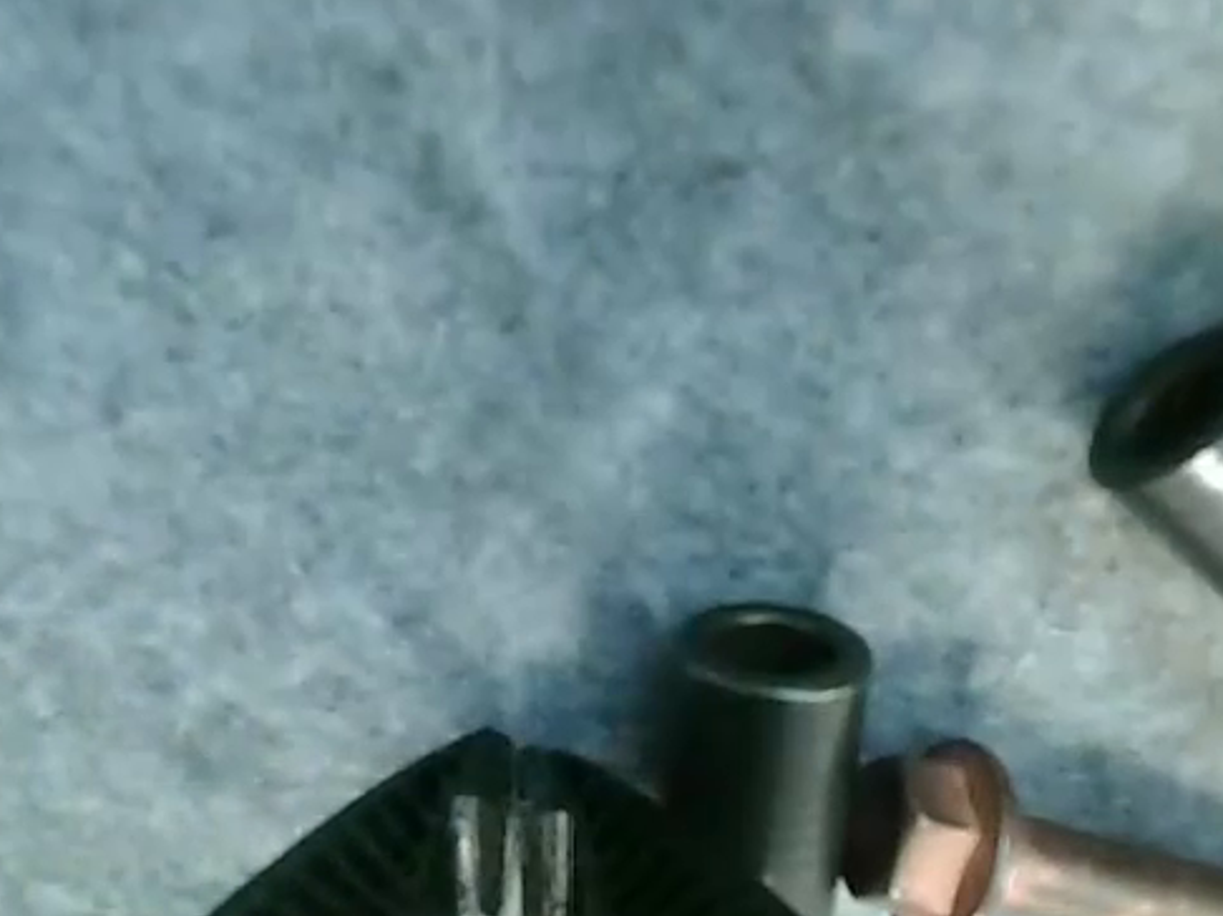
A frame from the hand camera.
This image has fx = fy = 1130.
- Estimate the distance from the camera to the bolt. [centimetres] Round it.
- The bolt sits about 11 cm away.
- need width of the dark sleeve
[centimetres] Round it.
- Close to 2 cm.
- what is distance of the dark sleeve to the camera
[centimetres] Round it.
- It's roughly 10 cm from the lens.
